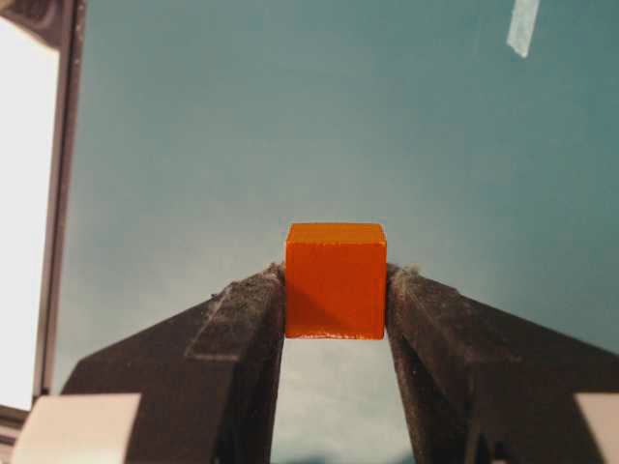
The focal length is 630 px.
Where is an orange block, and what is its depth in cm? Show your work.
Position in the image: (336, 261)
Opposite edges: (285, 281), (385, 281)
Size in pixels = 385 − 285 = 100 px
Real size ≈ 2.1 cm
Depth = focal length × real size ÷ size in pixels = 630 × 2.1 ÷ 100 = 13.2 cm
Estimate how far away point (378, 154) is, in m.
0.347
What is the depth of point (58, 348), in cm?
40.0
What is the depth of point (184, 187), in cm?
36.1
